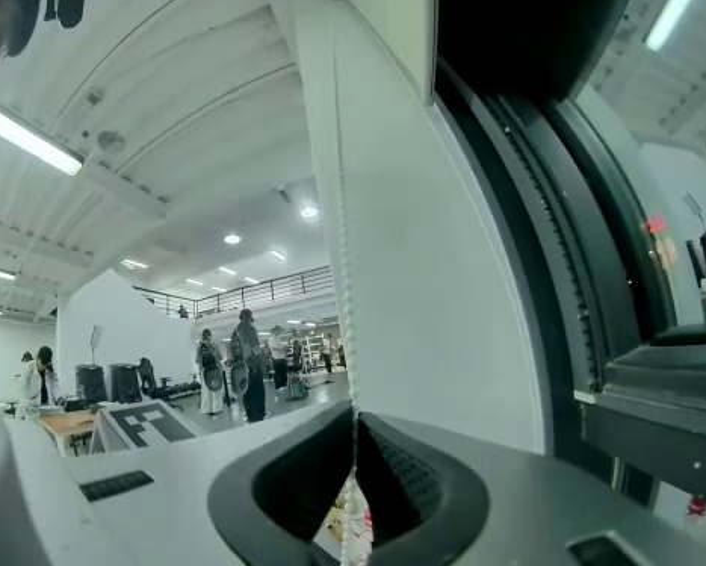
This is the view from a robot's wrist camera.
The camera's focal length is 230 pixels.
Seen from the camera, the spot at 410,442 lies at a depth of 69 millimeters.
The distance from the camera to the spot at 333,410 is 90 millimeters.
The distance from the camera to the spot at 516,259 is 252 millimeters.
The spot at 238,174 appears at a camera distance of 1750 millimeters.
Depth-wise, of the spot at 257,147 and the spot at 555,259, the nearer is the spot at 555,259.
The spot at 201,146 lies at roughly 1443 millimeters from the camera.
